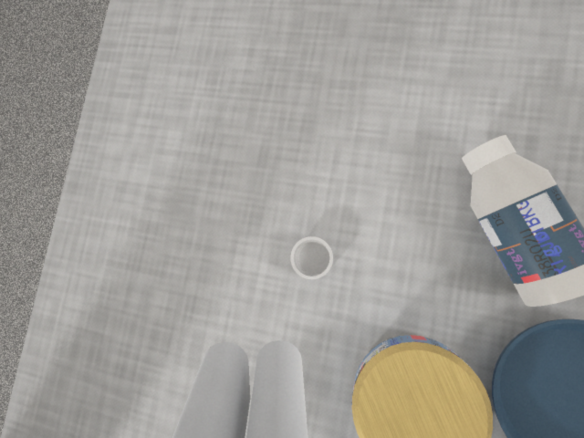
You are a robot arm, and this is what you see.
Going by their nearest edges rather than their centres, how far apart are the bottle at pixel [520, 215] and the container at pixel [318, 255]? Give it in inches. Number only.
4.0
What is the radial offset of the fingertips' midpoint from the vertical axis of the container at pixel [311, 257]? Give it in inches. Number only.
1.5
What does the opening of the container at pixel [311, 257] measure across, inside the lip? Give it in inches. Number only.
1.1
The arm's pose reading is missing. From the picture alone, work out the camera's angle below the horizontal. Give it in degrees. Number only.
76
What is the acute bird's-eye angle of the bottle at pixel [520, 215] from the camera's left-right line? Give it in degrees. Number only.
66
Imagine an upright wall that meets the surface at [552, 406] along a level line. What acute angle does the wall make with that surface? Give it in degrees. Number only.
90
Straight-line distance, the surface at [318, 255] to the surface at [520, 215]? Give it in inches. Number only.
5.4
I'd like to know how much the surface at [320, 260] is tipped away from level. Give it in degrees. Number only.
0
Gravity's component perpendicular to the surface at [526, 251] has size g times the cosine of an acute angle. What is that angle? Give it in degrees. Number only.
41
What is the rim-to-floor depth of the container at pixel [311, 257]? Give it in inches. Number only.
0.6
